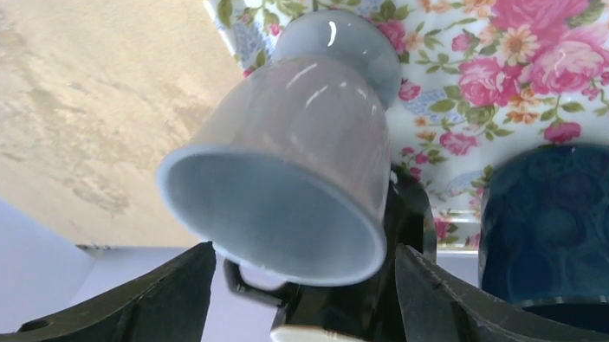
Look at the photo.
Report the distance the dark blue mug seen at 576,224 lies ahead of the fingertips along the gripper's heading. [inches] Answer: 0.6 inches.
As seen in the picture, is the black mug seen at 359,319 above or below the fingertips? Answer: Below.
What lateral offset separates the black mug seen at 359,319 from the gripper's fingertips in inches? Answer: 0.9 inches to the right.
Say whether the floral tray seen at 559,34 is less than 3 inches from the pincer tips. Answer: No.
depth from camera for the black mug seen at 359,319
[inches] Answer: 6.6 inches.
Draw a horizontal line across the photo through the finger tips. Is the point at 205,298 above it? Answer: No.
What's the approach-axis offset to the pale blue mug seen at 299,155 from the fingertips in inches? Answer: 0.4 inches.
